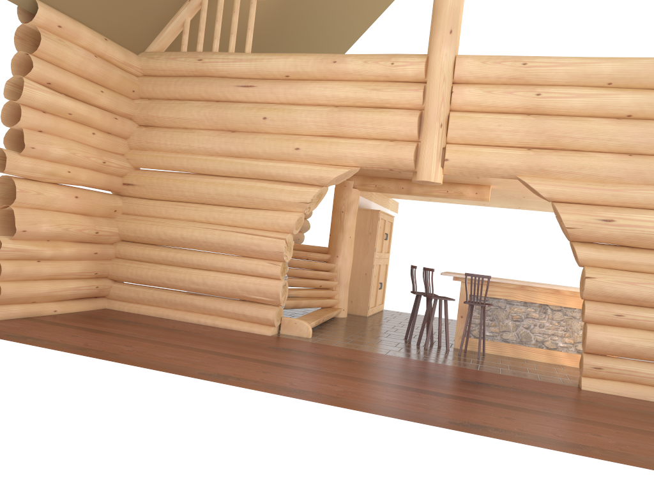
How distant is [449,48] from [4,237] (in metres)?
6.73

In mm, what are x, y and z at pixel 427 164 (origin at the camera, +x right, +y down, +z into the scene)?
(1448, -1163, 8150)

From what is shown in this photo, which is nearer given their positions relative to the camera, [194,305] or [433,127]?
[433,127]

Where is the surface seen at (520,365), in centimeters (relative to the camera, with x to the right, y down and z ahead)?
(298, 186, 870)

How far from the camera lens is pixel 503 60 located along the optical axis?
26.3 ft

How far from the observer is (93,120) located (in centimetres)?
878

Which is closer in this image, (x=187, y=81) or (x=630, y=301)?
(x=630, y=301)

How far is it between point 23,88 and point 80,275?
302 centimetres

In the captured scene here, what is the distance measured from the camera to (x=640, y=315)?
738cm

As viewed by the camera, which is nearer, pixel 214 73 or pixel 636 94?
pixel 636 94

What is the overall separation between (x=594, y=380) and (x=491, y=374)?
1.32m

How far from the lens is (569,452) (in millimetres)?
4854

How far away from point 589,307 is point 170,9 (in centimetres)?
802

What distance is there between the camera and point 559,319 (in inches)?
365

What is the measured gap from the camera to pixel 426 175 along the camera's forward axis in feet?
26.7

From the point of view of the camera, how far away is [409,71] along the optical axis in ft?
27.6

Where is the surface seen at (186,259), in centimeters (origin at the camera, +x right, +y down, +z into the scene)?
(-231, 25, 934)

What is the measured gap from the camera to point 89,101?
8.79m

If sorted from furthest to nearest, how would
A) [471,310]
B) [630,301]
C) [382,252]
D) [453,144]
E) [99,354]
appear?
1. [382,252]
2. [471,310]
3. [453,144]
4. [630,301]
5. [99,354]

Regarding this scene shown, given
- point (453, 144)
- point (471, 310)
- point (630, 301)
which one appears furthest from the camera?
point (471, 310)

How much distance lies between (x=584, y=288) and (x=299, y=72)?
5.29 m

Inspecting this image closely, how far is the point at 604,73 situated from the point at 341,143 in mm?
3745

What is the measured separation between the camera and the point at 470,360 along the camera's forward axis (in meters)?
8.70
